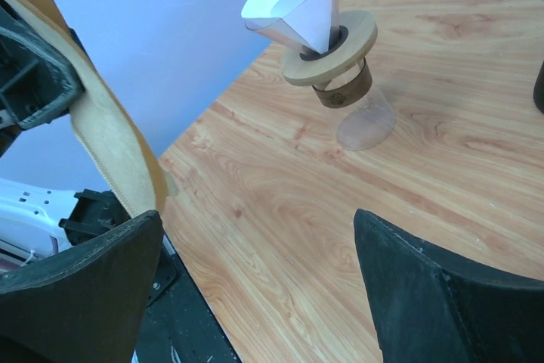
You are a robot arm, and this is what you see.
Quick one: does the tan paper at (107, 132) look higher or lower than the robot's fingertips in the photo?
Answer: higher
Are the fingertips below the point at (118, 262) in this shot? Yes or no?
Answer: no
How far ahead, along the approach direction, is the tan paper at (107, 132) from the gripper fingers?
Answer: 4.4 centimeters
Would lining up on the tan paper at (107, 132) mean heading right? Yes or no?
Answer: no
